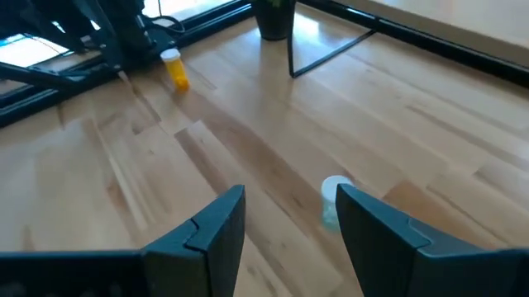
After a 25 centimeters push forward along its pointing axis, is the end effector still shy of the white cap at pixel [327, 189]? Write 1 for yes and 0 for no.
0

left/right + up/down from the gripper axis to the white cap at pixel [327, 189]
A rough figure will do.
right 4 centimeters; down 6 centimeters

